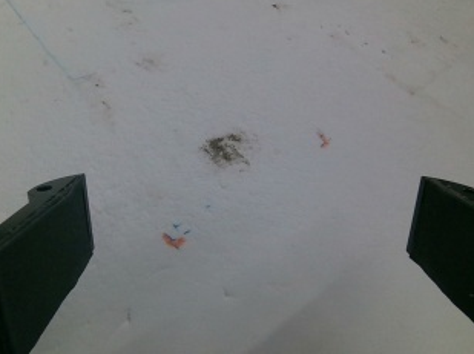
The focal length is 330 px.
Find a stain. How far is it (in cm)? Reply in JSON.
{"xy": [221, 147], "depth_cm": 16.2}
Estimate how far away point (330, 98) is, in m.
0.201
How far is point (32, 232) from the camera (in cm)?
6.6
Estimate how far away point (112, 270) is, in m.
0.118
